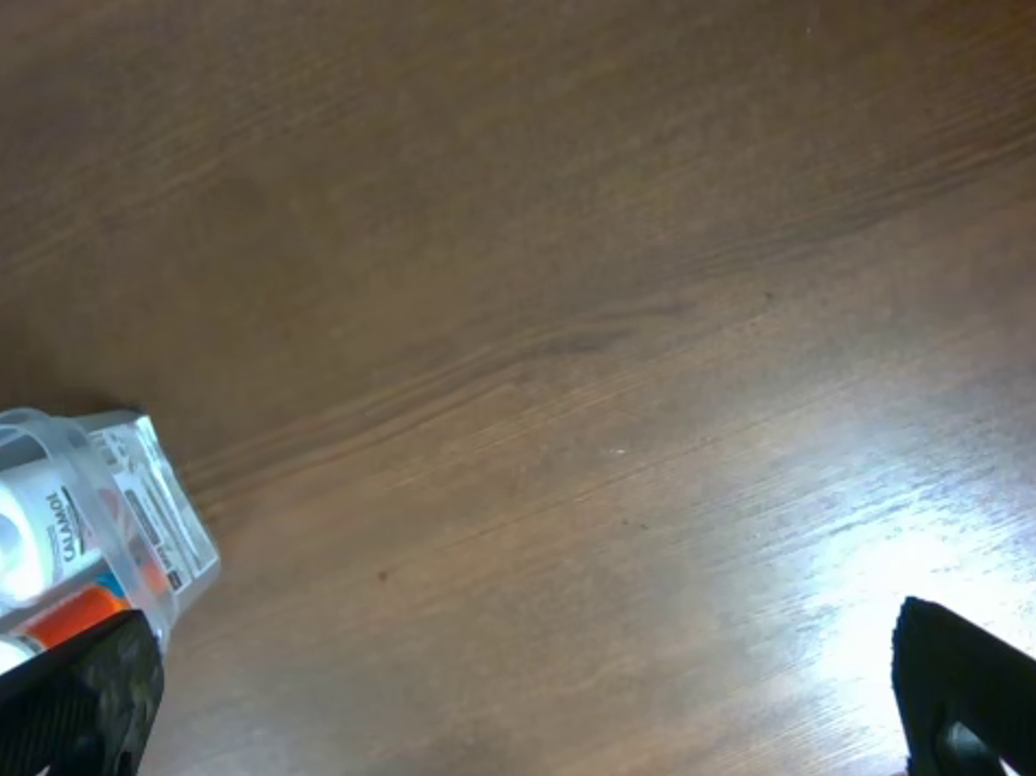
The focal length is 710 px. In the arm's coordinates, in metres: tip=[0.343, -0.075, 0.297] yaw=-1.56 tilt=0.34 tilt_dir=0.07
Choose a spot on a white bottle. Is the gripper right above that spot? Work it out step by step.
White bottle: at (16, 547)
Going straight down, the gripper lands at: (513, 403)
Offset right in the image ~ -0.217 m
Offset up in the image ~ -0.055 m
Image right, in the arm's axes = (cos(yaw), sin(yaw)) = (cos(-1.56), sin(-1.56)) = (0.011, -1.000)
Image up, in the arm's axes = (-sin(yaw), cos(yaw)) = (1.000, 0.011)
Move = offset right * image right + offset up * image up = -0.217 * (0.011, -1.000) + (-0.055) * (1.000, 0.011) = (-0.057, 0.216) m
Target = tip + move = (0.343, -0.075) + (-0.057, 0.216) = (0.286, 0.141) m
Distance to move = sqrt((-0.057)**2 + 0.216**2) = 0.223 m
Lined up (within 0.02 m)? 0.223 >= 0.02, so no
